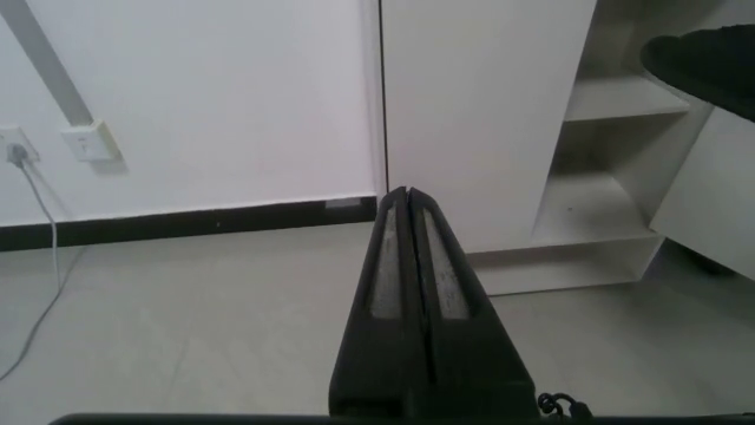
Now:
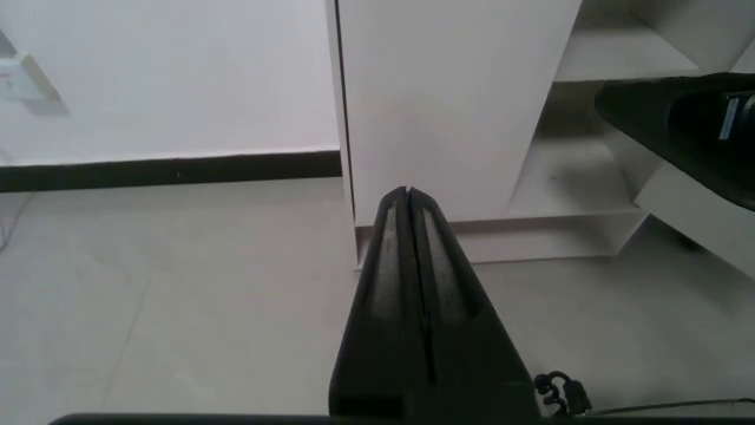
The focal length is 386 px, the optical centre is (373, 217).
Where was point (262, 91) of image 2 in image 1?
[300, 145]
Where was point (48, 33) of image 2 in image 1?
[122, 103]
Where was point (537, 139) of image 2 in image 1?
[553, 175]
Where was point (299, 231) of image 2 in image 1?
[334, 272]
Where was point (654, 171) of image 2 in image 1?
[664, 196]
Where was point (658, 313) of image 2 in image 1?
[689, 335]
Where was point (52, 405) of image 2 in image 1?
out of view
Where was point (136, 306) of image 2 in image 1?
[183, 346]
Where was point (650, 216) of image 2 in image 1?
[667, 240]
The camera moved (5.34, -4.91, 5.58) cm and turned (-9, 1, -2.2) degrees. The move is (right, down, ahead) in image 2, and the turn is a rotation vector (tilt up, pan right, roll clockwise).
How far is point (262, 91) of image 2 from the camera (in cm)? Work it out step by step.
In image 1: (300, 145)
Lens distortion: small
Corrected for the turn = (300, 145) rotated by (9, -1, 2.2) degrees = (294, 76)
Disparity in x = 294 - 262 = 32 px
Pixels from centre = 294 - 373 = -79 px
Depth = (focal length * move right - pixels from centre * move ahead) / disparity = (386 * 5.34 - (-79) * 5.58) / 32 = (2061.24 - (-440.82)) / 32 = 2502.06 / 32 = 78.2 cm
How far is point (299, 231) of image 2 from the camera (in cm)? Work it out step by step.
In image 1: (334, 272)
Lens distortion: small
Corrected for the turn = (334, 272) rotated by (9, -1, 2.2) degrees = (327, 209)
Disparity in x = 327 - 299 = 28 px
Pixels from centre = 327 - 373 = -46 px
Depth = (focal length * move right - pixels from centre * move ahead) / disparity = (386 * 5.34 - (-46) * 5.58) / 28 = (2061.24 - (-256.68)) / 28 = 2317.92 / 28 = 82.8 cm
